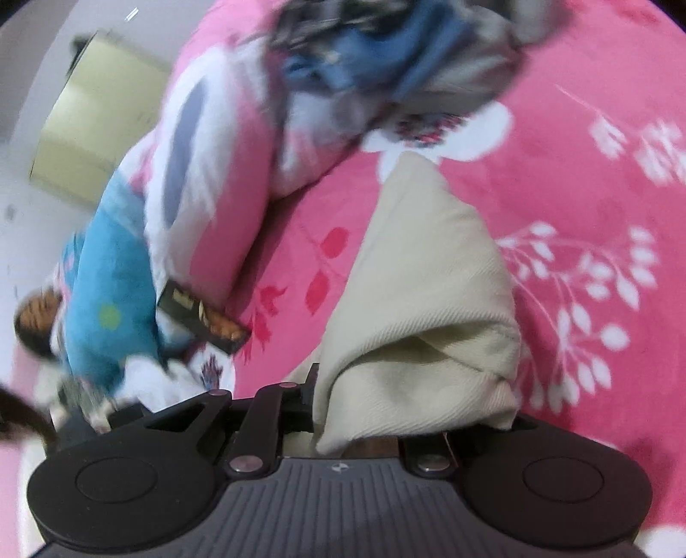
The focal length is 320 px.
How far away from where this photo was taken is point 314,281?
409mm

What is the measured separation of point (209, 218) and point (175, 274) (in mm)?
99

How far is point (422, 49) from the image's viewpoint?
272mm

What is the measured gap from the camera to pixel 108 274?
0.503 metres

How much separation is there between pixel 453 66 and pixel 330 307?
0.311 m

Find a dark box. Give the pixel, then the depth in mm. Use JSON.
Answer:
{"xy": [202, 318], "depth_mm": 477}

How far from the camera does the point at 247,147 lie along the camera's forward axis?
1.389ft

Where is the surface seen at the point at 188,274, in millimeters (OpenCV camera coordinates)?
(-233, -26, 450)

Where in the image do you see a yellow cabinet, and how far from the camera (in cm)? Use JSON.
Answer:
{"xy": [94, 116], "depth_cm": 142.1}

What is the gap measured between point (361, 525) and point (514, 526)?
0.026 metres

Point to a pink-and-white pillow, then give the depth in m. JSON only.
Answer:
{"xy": [206, 172], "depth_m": 0.408}

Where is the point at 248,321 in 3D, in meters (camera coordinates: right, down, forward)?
(-0.152, 0.049, 0.507)

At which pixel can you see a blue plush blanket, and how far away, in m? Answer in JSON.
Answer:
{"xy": [107, 292], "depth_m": 0.502}

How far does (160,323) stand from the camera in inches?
21.57

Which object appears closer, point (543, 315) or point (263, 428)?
point (263, 428)

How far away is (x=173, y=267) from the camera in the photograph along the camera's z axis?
1.415 ft

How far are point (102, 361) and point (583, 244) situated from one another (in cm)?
82.0

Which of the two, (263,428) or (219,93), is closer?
(263,428)

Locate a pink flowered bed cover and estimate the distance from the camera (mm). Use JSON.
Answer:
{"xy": [579, 172], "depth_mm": 190}

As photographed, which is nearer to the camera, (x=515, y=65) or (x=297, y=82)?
(x=515, y=65)

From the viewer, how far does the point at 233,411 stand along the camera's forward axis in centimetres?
7.9

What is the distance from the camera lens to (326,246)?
1.363 feet
